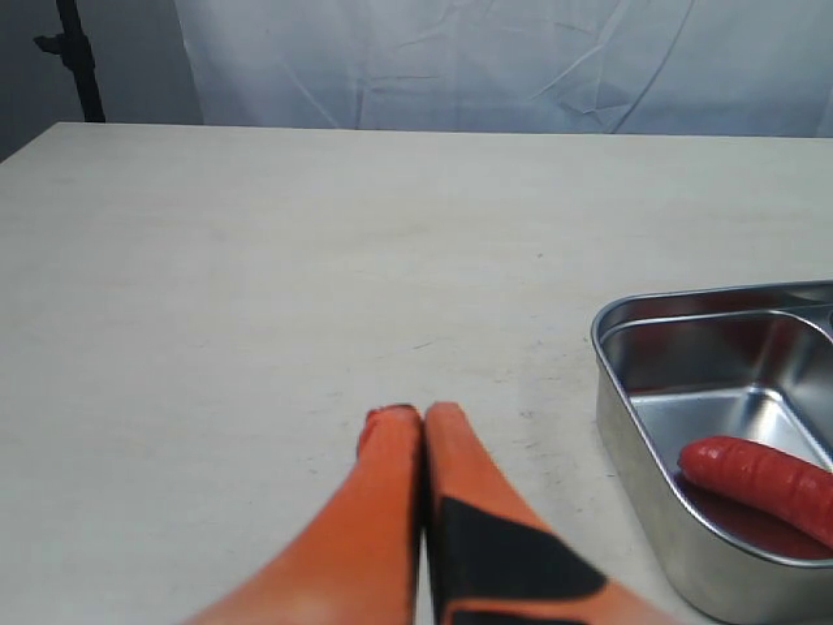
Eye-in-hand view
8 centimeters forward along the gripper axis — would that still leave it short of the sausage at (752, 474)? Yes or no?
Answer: yes
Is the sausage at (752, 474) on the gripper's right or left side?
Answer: right
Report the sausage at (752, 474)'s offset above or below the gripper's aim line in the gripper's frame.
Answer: down: 10.8 centimeters
